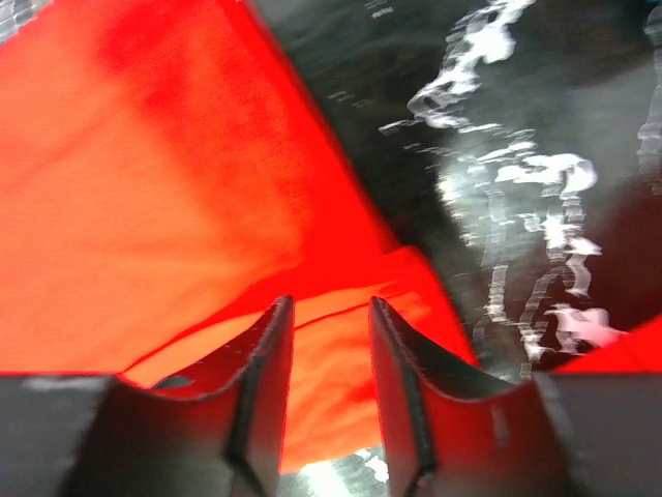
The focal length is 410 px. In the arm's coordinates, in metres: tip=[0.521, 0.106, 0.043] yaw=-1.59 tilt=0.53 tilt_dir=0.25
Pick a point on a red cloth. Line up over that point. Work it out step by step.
Red cloth: at (178, 191)
Where the gripper would land: (341, 272)
Gap right in the image ≈ -0.070 m
Gap up in the image ≈ 0.035 m
Image right, in the arm's axes = (cos(yaw), sin(yaw)) = (cos(-1.59), sin(-1.59)) = (-0.019, -1.000)
Image up, in the arm's axes = (-sin(yaw), cos(yaw)) = (1.000, -0.019)
Move = gap right × image right + gap up × image up = -0.070 × (-0.019, -1.000) + 0.035 × (1.000, -0.019) = (0.036, 0.069) m
Goal = tip + move = (0.521, 0.106) + (0.036, 0.069) = (0.557, 0.175) m
Distance to move = √(0.036² + 0.069²) = 0.078 m
Lined up before the move (within 0.02 m)? 0.078 ≥ 0.02, so no
